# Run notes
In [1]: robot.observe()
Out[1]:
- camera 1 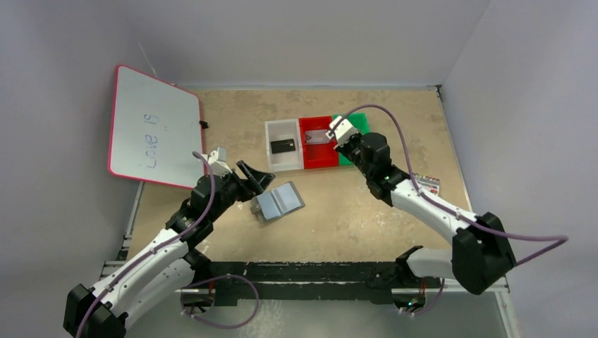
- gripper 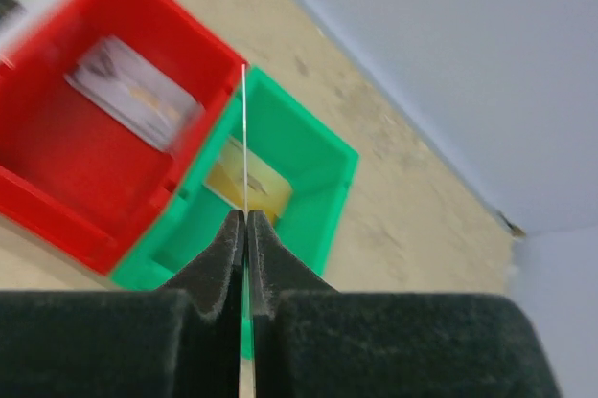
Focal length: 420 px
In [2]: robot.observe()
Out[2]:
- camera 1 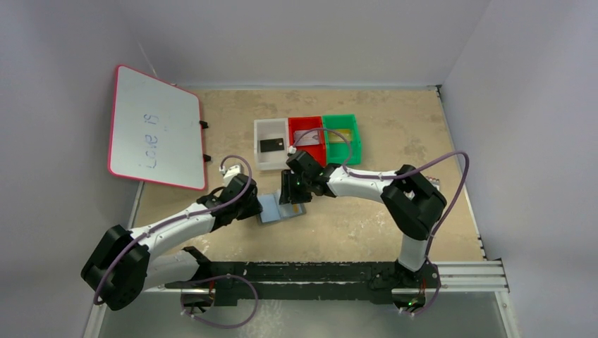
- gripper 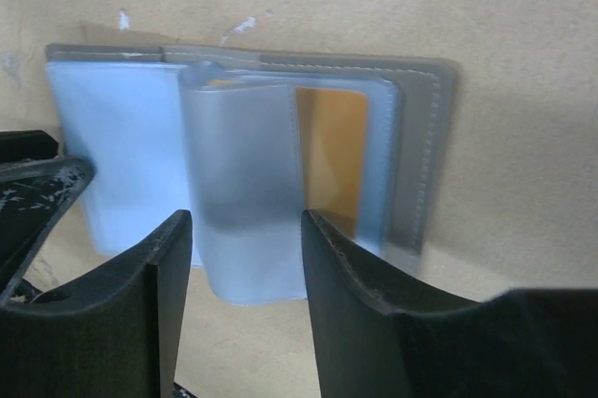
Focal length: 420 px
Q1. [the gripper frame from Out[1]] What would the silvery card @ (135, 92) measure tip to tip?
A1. 0.09 meters end to end.

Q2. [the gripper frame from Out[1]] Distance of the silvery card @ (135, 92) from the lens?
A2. Depth: 0.34 meters.

